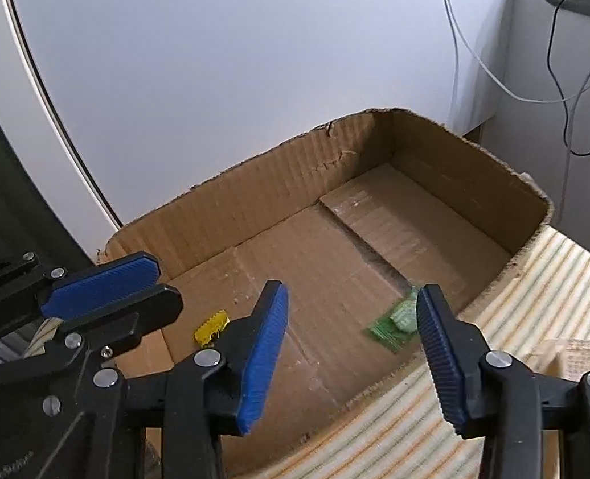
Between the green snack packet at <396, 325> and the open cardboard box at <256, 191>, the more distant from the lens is the open cardboard box.
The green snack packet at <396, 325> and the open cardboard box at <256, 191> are 139 mm apart.
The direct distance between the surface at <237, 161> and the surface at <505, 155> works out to 530 mm.
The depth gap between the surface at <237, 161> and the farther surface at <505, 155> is 250 mm.
